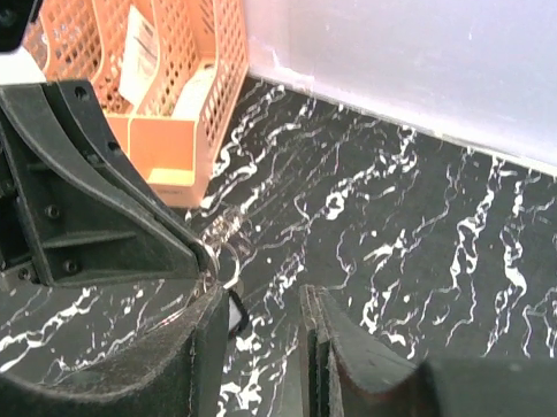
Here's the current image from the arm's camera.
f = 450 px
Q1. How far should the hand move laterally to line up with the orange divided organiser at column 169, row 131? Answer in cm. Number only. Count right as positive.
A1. -12.7

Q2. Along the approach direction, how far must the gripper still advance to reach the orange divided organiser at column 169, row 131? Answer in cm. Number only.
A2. 37.0

